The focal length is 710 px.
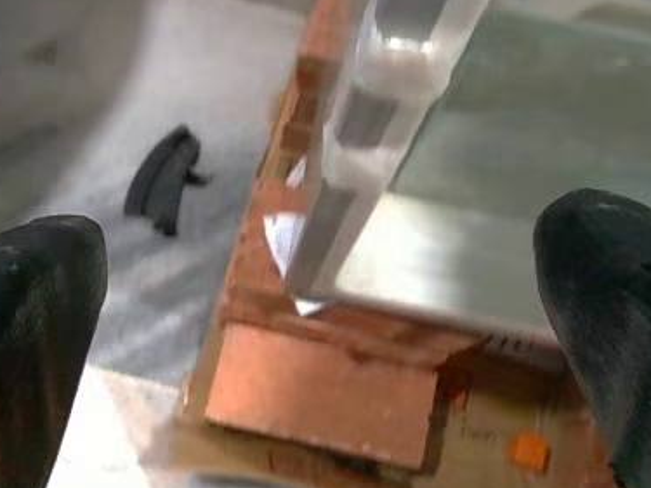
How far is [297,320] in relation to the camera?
61.4 centimetres

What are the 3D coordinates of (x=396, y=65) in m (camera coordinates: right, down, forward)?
(0.023, -0.058, 0.227)

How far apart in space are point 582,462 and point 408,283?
0.29 metres

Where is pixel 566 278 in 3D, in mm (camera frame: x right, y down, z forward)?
(31, 4, 93)

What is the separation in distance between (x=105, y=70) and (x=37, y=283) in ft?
2.66

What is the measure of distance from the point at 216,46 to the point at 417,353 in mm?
454

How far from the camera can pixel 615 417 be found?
0.09 meters

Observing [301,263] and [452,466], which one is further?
[452,466]

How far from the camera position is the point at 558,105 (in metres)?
0.39

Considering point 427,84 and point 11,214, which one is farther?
point 11,214

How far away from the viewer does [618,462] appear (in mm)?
85

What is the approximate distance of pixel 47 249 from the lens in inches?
3.11

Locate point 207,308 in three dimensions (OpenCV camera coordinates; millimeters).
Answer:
(-125, 67, 738)

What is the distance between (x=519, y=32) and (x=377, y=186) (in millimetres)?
97

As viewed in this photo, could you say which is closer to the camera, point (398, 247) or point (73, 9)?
point (398, 247)

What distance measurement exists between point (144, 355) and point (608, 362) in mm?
673

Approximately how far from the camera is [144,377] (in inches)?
27.72

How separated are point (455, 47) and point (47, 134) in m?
0.68

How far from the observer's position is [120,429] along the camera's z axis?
2.244 ft

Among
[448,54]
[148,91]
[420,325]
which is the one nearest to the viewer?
[448,54]

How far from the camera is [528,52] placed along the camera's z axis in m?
0.34

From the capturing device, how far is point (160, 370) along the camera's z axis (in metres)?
0.71

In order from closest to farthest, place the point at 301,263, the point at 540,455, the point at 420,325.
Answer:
the point at 301,263
the point at 420,325
the point at 540,455
